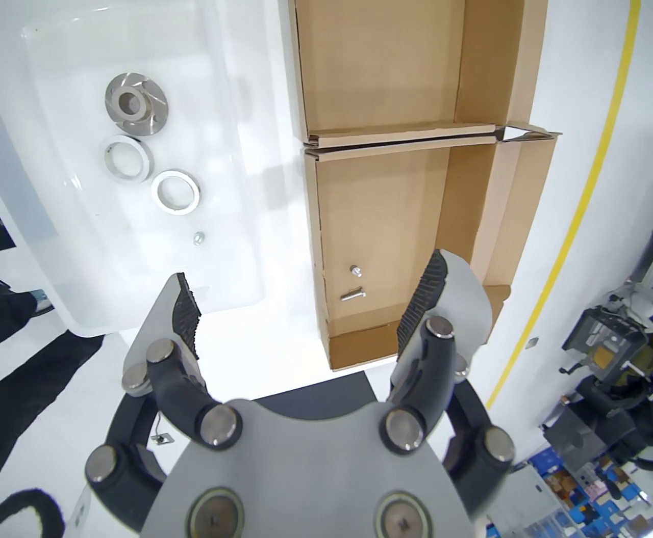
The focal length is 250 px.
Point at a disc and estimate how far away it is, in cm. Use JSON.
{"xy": [135, 105], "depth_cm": 22.3}
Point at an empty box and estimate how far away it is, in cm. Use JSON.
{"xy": [376, 62], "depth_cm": 25.9}
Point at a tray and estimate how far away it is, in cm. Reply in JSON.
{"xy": [51, 214], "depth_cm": 26.1}
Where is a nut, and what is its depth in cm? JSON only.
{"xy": [197, 237], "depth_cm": 30.8}
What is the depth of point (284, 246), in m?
0.34
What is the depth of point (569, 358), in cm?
228.4
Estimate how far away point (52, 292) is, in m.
0.21
